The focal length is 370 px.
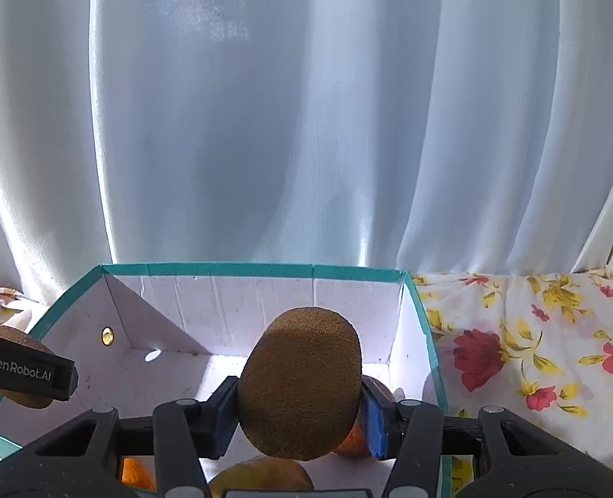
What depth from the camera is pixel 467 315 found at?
41.0cm

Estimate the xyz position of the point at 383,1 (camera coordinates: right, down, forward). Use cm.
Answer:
(7.5, -24.4, 30.9)

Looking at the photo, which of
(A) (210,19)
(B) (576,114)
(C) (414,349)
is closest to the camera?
(C) (414,349)

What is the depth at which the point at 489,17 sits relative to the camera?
1.029 ft

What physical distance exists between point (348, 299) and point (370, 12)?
0.28 metres

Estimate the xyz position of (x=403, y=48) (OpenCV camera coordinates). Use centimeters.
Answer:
(9.7, -20.4, 33.7)

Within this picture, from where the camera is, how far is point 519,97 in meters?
0.35

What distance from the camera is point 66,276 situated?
41.5cm

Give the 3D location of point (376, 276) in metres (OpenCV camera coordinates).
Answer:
(0.057, 0.022, 0.308)

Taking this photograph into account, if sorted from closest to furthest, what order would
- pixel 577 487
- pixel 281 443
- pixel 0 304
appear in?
pixel 577 487 → pixel 281 443 → pixel 0 304

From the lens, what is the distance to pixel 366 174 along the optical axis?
0.40 metres

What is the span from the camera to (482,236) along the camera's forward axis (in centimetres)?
45.6

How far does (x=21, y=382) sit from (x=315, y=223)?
35.7 cm

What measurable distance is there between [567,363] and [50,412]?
50.6 centimetres

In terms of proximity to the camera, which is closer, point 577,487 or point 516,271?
point 577,487

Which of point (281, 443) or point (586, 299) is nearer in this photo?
point (281, 443)

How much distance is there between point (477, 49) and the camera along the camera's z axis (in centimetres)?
33.4

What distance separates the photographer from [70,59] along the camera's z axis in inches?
11.90

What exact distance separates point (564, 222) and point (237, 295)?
1.493 ft

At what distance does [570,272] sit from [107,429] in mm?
641

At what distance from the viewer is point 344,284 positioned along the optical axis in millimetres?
316

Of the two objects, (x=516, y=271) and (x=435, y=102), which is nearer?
(x=435, y=102)

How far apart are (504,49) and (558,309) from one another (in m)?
0.33
